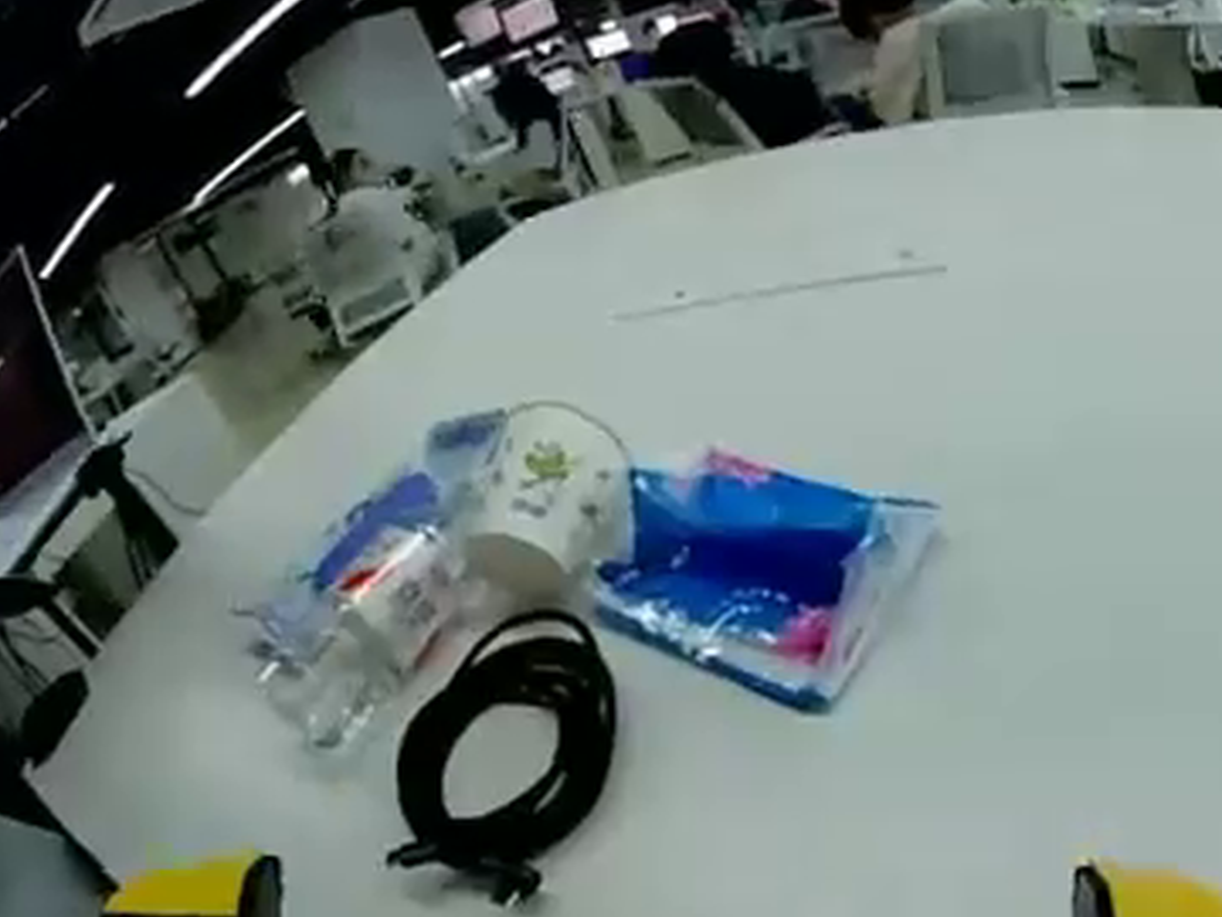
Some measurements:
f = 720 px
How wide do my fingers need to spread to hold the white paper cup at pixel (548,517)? 0.08 m
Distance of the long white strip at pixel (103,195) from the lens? 3.74 m
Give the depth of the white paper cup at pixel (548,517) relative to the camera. 0.33 m
